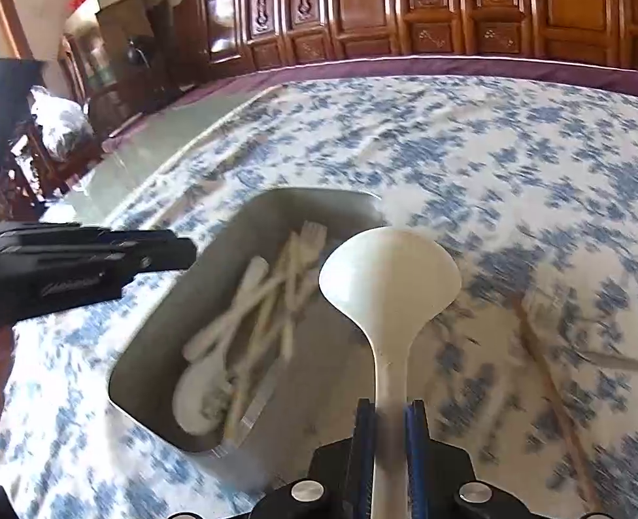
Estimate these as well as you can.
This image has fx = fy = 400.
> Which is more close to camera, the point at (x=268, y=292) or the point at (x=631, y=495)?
Looks like the point at (x=631, y=495).
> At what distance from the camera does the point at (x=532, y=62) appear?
The camera is 92.8 cm from the point at (x=532, y=62).
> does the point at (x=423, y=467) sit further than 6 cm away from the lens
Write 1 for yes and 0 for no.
1
